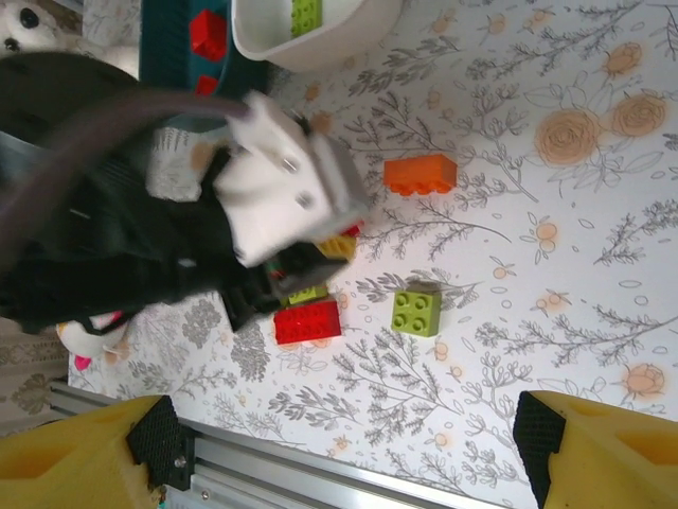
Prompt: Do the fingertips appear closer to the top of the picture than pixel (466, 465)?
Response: yes

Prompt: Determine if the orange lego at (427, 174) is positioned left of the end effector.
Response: no

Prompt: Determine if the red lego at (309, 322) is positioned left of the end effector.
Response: yes

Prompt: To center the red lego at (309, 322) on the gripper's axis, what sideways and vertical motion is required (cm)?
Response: 2.8 cm left, then 14.2 cm down

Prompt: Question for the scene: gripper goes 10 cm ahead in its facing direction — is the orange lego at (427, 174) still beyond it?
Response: yes

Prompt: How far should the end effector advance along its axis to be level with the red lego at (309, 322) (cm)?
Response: about 24.3 cm

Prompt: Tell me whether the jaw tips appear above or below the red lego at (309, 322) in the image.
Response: below

